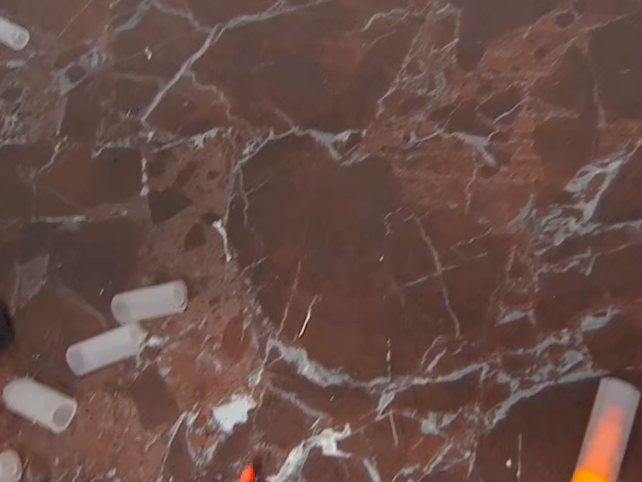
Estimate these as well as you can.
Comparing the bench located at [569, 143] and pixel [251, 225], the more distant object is pixel [251, 225].
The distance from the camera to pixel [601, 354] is 0.238 m.
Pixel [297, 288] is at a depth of 0.305 m.
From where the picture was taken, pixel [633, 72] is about 0.285 m away.
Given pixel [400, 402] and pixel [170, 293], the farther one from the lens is pixel [170, 293].
